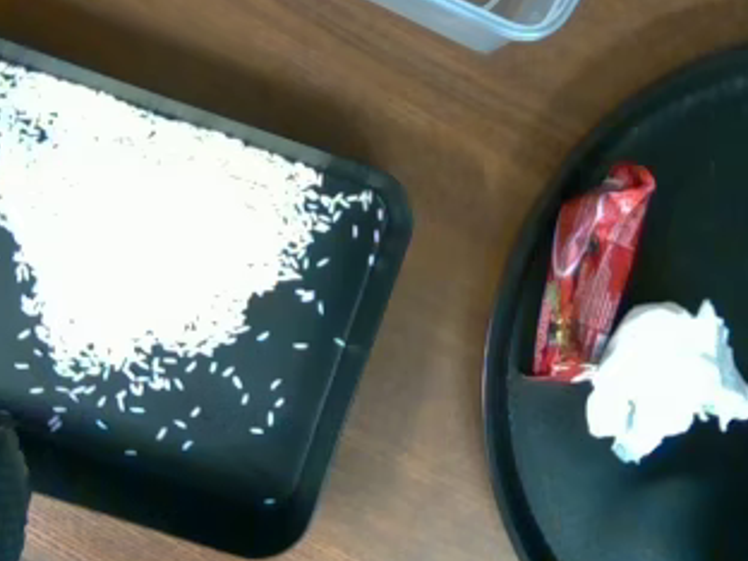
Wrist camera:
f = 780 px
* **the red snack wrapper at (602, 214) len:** 11 cm
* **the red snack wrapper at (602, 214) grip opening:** 4 cm
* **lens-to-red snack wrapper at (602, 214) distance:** 37 cm
